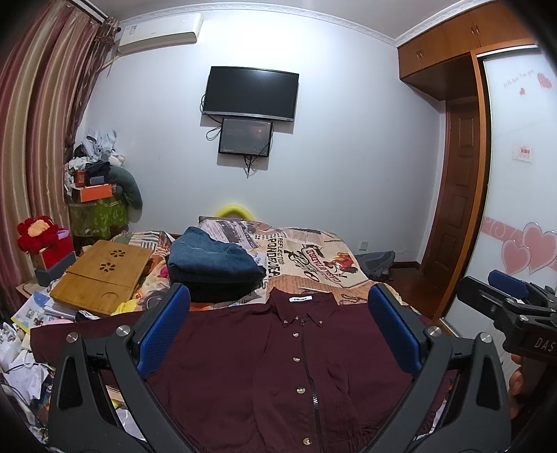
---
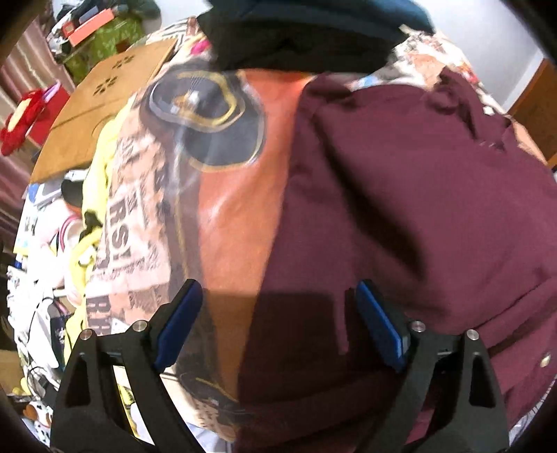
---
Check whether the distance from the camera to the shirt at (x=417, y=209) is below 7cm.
No
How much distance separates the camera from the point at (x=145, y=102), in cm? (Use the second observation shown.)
15
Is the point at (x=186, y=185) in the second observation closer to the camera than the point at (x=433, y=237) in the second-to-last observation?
Yes
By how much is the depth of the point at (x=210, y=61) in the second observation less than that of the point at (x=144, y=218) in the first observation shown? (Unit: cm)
147
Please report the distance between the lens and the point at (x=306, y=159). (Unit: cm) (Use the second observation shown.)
15
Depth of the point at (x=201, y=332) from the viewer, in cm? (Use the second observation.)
13
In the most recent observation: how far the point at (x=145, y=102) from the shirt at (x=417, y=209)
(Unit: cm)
24
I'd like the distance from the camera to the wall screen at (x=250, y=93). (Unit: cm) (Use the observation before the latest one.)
142
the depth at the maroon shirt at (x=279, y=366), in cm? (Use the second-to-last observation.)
31
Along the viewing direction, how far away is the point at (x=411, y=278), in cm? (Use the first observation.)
190
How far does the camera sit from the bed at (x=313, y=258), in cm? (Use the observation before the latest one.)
93
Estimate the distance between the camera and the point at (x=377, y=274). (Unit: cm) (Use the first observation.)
167
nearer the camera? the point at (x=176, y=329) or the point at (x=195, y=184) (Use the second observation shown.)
point at (x=176, y=329)
